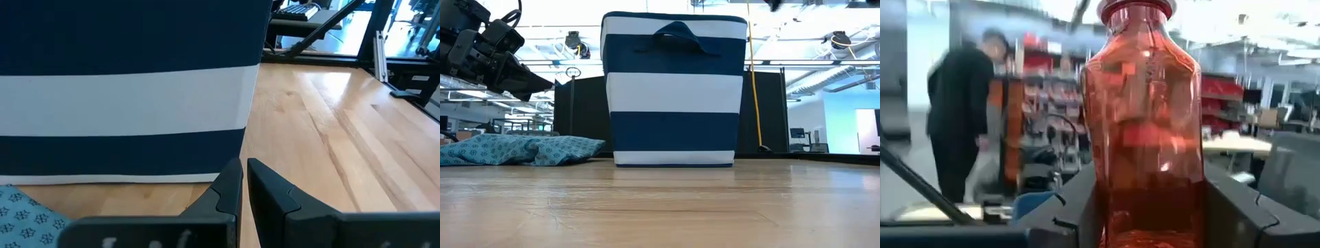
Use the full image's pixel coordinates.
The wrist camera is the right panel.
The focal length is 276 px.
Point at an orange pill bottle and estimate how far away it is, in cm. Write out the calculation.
Position in the image: (1142, 123)
Edges: (1090, 135), (1202, 130)
Span in the image = sqrt((1202 - 1090)^2 + (135 - 130)^2) = 112 px
Real span: about 3.6 cm
Distance = focal length * real span / span in the image = 276 * 3.6 / 112 = 8.9 cm
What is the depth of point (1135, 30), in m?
0.092
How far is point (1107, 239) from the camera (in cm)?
8.3
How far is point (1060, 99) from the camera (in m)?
2.413
